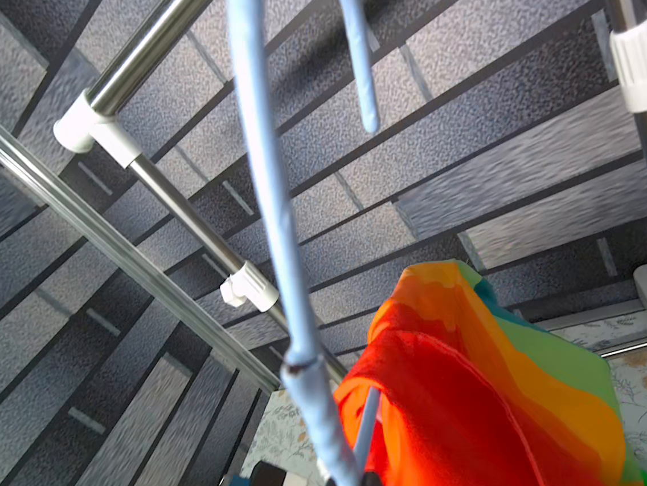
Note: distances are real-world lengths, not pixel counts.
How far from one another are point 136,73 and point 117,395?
0.64 m

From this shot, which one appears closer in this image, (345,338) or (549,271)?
(549,271)

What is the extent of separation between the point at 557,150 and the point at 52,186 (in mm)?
864

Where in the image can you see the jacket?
(475, 436)

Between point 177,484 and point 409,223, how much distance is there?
0.68 m

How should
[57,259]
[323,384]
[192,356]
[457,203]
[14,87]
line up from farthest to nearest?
[192,356] → [57,259] → [14,87] → [457,203] → [323,384]

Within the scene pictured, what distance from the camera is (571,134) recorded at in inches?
18.57

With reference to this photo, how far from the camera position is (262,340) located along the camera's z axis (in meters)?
0.93

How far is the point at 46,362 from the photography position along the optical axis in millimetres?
686

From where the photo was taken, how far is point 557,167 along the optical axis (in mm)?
497

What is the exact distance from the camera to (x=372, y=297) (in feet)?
2.41

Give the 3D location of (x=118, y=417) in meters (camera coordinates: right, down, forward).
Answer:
(-0.392, 0.316, 0.737)

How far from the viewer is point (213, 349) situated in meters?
0.95

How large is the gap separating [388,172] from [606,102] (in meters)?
0.28

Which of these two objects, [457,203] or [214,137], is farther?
[214,137]

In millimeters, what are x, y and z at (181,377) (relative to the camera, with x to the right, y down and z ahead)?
(-315, 284, 859)

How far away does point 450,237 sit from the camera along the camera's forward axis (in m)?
0.61

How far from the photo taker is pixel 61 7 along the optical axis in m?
0.58
